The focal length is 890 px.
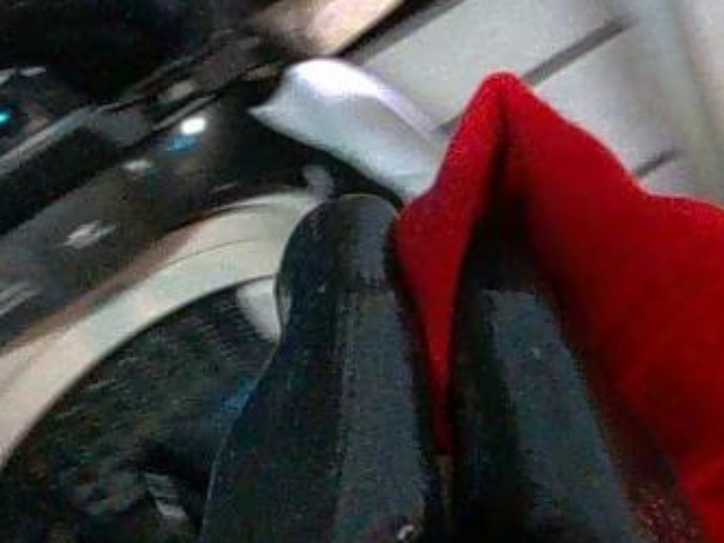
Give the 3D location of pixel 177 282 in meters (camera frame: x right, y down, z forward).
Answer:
(-0.148, 0.008, 0.704)

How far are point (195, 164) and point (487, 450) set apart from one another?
0.629 m

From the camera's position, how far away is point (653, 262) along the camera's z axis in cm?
7.4

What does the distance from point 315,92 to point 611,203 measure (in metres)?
0.508

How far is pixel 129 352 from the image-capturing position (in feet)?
2.358

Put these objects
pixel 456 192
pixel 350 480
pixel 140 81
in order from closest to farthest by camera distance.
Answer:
pixel 350 480
pixel 456 192
pixel 140 81

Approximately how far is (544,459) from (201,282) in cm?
66.5

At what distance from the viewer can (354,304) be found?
0.226 feet

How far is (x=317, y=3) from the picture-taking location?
3.682ft

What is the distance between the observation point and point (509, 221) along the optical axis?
83 millimetres

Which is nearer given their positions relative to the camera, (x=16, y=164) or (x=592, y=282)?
(x=592, y=282)

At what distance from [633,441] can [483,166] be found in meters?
0.030

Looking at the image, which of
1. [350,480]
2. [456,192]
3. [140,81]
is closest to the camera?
[350,480]

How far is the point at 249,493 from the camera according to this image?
0.062 metres

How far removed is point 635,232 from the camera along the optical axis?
0.075 metres

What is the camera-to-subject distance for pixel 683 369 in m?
0.071

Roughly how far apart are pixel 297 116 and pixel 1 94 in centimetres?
24.8

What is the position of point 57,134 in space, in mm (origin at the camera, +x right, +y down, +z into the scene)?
(-234, -106, 665)

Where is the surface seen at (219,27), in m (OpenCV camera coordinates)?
(-0.110, -0.188, 0.660)

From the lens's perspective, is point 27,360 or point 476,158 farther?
point 27,360

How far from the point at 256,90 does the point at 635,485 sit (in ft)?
1.945

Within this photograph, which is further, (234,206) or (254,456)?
(234,206)

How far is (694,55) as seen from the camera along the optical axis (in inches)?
11.42
